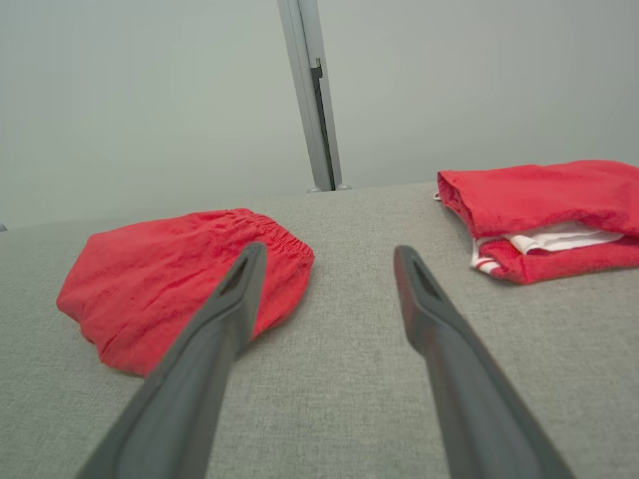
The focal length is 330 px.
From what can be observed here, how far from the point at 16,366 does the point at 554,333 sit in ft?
1.256

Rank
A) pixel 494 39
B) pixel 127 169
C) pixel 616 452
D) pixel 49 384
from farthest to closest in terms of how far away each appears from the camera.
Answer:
pixel 127 169 → pixel 494 39 → pixel 49 384 → pixel 616 452

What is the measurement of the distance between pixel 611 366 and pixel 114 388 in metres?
0.303

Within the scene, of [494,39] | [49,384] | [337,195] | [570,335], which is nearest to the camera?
[570,335]

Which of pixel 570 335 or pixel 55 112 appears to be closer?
pixel 570 335

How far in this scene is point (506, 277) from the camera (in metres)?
0.226

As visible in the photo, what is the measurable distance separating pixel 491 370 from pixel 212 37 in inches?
28.14

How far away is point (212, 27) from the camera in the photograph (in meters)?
0.596

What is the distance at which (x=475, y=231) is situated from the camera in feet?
0.829

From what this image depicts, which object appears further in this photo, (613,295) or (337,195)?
(337,195)

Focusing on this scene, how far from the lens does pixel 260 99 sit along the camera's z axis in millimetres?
654

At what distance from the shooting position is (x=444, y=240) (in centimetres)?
28.8

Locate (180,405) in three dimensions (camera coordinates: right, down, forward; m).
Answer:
(-0.025, 0.029, 0.059)

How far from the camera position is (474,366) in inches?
2.59

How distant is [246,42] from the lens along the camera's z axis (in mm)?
601

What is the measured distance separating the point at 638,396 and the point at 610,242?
0.422 feet

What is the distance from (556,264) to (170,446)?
26.3 cm

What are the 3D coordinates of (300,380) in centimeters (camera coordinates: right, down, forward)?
(-1.1, 8.5, 19.7)

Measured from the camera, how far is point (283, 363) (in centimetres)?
20.9

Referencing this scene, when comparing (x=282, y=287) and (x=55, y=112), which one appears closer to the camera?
(x=282, y=287)

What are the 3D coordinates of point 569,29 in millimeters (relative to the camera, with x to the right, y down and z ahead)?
(418, -352, 508)

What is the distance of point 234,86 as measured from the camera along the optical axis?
0.648m
